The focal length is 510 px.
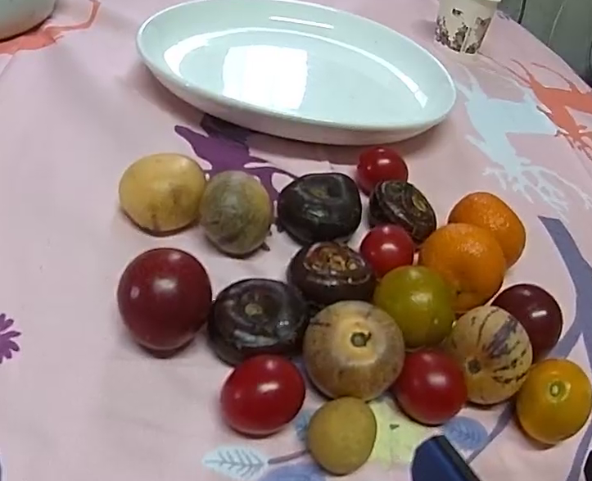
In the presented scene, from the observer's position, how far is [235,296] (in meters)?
0.212

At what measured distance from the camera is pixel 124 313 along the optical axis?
0.622 ft

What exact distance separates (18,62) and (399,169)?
0.316m

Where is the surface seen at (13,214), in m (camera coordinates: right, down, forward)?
(-0.152, -0.017, 0.242)

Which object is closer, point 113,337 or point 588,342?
point 113,337

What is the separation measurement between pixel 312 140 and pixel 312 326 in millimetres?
152

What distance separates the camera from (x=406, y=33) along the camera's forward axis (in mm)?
541

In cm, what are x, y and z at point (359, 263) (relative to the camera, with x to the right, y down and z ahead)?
(3.1, 1.0, 23.9)

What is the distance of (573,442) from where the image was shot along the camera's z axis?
0.698 ft

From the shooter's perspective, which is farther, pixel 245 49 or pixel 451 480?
pixel 245 49

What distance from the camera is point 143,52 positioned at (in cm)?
33.2

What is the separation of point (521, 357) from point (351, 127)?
16.6 cm

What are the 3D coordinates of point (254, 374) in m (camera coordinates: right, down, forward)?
(-0.015, 0.049, 0.180)

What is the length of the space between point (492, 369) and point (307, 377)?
8.1cm

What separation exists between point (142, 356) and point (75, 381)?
3.1cm

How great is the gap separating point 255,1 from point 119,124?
23.8cm

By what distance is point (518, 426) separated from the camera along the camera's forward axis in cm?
21.2

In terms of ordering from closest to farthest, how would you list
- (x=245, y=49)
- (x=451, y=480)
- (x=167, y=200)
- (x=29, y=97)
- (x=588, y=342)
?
1. (x=451, y=480)
2. (x=167, y=200)
3. (x=588, y=342)
4. (x=29, y=97)
5. (x=245, y=49)

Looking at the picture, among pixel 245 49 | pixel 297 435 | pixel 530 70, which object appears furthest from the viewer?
pixel 530 70

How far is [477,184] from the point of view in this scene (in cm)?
35.2

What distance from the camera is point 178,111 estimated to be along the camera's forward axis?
0.334m

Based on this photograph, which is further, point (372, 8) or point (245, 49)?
point (372, 8)

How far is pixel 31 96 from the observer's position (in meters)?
0.324
